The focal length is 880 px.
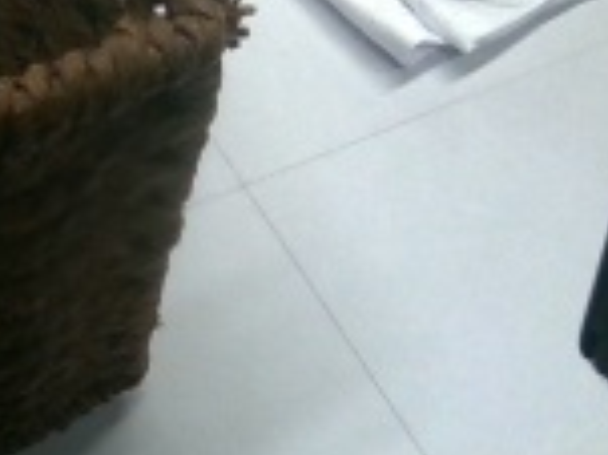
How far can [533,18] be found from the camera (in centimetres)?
30.9

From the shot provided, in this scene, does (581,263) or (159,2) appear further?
(581,263)

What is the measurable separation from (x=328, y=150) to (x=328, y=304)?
0.050 metres

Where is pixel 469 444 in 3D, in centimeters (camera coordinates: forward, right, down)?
(22.2, 3.8, 5.2)

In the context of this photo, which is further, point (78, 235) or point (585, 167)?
point (585, 167)

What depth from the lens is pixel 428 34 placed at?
281mm

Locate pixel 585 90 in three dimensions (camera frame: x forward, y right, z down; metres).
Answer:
(0.297, 0.083, -0.041)

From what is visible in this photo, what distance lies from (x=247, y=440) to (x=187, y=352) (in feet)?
0.085

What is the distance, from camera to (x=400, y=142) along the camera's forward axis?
0.267m

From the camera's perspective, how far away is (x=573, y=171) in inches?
10.94

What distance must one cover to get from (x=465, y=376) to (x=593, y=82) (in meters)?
0.117

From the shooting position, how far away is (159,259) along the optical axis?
0.484 ft

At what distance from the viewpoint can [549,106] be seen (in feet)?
0.951

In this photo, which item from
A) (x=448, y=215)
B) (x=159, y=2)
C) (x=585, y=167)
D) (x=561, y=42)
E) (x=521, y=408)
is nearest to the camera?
(x=159, y=2)

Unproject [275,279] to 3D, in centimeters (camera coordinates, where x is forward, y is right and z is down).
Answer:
(23.1, -0.8, 1.4)

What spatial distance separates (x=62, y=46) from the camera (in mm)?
152

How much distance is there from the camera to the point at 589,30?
1.026 feet

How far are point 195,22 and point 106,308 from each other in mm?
66

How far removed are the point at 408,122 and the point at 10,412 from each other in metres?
0.154

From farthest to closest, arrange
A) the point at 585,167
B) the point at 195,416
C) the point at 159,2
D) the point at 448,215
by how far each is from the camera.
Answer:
the point at 585,167, the point at 448,215, the point at 195,416, the point at 159,2

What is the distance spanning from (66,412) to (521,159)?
156 mm

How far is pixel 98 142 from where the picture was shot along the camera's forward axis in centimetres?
10.5

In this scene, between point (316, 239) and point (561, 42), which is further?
point (561, 42)
